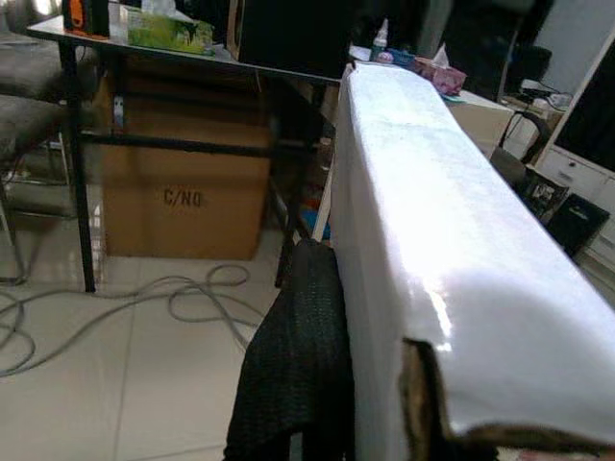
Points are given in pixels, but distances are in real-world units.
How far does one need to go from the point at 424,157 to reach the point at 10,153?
3.768ft

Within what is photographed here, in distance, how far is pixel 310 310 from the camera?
0.064 m

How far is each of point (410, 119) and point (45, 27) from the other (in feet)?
3.189

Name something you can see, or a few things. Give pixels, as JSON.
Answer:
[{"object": "white flat box", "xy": [432, 259]}]

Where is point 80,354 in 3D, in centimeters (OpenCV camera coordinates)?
(-55.2, 31.0, 94.2)

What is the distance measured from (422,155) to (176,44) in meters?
0.926

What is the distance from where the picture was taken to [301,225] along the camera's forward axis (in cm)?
133.2

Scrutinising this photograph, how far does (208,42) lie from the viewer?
0.870 meters

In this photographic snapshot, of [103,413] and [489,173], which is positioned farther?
[103,413]

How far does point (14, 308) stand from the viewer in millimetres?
1006

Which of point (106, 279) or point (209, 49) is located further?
point (106, 279)

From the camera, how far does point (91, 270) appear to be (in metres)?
1.067

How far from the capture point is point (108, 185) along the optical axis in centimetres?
111.4

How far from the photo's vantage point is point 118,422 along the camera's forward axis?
2.766 ft

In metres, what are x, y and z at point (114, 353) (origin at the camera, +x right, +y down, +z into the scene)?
(-0.478, 0.314, 0.964)

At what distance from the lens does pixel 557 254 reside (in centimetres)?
6.7

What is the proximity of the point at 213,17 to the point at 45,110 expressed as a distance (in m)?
0.558

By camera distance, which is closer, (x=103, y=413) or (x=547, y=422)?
(x=547, y=422)
